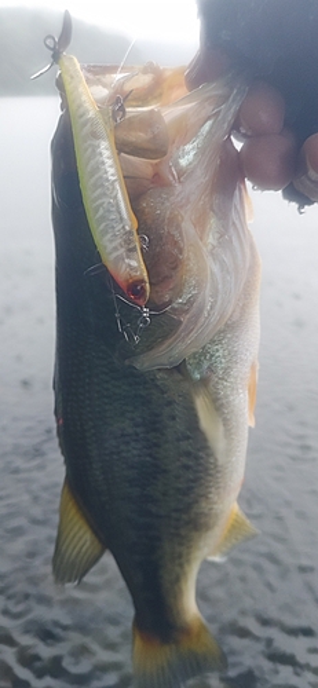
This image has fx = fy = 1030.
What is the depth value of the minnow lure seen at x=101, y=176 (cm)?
38.1 cm
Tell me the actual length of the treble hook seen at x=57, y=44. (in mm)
28 mm
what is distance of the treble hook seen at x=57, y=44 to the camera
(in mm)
400 mm
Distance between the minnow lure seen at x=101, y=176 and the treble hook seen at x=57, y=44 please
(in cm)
6.0 cm
